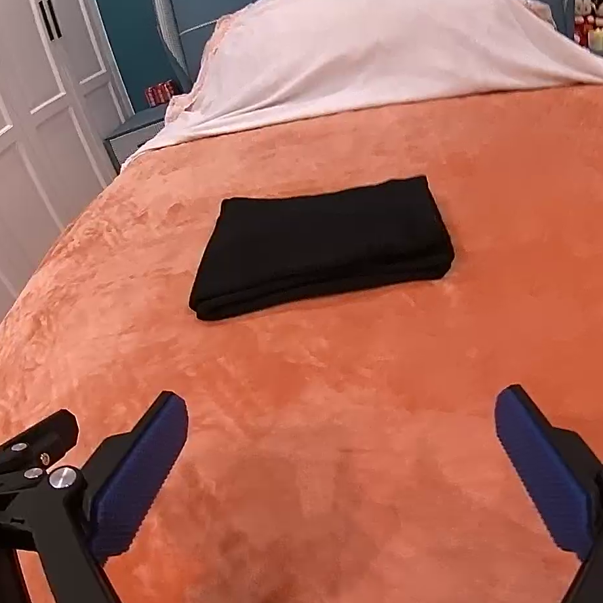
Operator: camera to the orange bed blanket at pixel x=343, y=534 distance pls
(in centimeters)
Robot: Looks like 26 centimeters.
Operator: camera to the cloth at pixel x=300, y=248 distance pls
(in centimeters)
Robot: Looks like 50 centimeters.
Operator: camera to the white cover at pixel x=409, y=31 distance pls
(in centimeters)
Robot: Looks like 94 centimeters.
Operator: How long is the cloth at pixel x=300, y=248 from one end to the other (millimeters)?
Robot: Somewhere around 323 millimeters.
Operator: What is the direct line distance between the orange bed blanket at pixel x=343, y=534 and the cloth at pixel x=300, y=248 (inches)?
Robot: They're about 13 inches apart.
